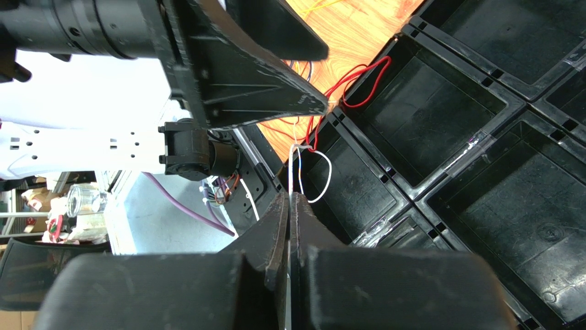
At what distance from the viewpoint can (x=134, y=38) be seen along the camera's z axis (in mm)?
171

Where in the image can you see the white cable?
(290, 165)

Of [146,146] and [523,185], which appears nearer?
[523,185]

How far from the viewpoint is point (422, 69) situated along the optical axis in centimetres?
36.0

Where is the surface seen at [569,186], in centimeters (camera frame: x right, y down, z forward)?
(25.7, 2.0, 26.8)

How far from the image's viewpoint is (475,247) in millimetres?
280

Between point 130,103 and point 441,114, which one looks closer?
point 441,114

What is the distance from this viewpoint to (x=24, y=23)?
170mm

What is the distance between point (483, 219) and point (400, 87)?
0.18m

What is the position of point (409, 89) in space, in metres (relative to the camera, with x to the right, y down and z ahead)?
(0.151, -0.093, 0.368)

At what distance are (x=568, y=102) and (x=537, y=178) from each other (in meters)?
0.07

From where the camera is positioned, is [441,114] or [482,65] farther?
[441,114]

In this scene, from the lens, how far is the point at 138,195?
2.668 feet

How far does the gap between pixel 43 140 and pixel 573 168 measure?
0.59 meters

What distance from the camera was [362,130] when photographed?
32.4 cm

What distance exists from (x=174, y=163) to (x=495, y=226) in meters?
0.41

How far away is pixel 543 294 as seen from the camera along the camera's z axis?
27.1cm

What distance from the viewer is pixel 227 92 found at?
0.18m
